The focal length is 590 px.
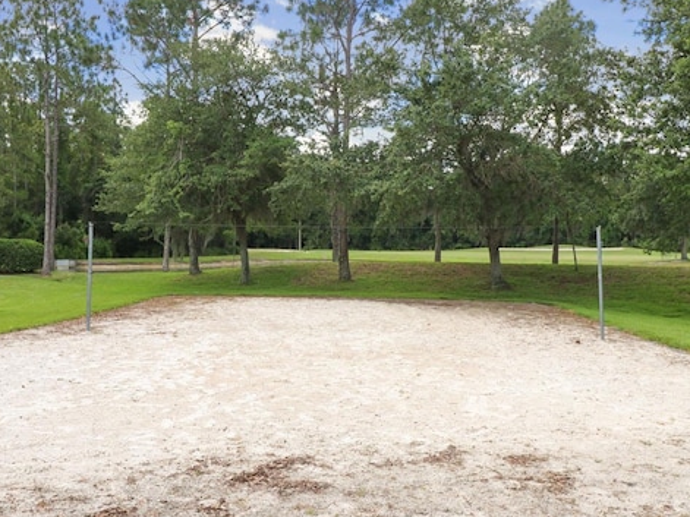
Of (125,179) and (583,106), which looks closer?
(583,106)

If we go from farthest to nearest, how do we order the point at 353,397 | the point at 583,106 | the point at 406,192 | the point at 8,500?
the point at 583,106 > the point at 406,192 > the point at 353,397 > the point at 8,500

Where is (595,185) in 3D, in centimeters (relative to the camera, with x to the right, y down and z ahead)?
(835, -244, 1933)

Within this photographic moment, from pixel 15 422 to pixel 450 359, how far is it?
5544mm

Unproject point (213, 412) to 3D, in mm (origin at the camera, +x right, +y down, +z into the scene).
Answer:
(-1301, 1529, 5978)

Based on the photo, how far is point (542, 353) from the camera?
9286mm

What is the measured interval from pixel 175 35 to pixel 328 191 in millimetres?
11485

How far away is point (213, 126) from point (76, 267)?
43.8 feet

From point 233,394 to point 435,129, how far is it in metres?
12.7

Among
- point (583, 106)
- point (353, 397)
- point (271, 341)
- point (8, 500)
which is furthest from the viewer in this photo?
point (583, 106)

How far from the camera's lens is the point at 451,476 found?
4.18m

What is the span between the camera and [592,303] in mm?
17215

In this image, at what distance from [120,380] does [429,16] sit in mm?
17412

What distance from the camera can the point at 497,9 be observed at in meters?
21.1

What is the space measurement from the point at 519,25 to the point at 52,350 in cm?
1983

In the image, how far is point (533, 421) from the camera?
18.3 ft

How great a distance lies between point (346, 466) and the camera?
4427 mm

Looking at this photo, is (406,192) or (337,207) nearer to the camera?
(406,192)

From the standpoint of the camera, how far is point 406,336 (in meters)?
10.9

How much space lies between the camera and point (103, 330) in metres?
11.9

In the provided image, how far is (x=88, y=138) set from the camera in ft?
143

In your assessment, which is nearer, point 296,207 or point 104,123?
point 296,207

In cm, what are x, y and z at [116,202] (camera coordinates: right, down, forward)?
(-1089, -265, 2934)
